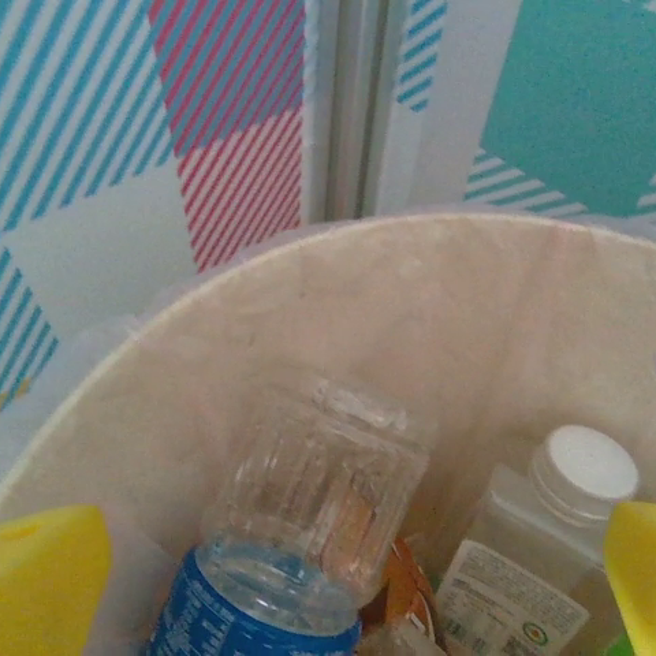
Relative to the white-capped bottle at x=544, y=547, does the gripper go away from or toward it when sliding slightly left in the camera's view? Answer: Away from
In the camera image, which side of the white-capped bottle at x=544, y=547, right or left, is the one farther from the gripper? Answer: Right
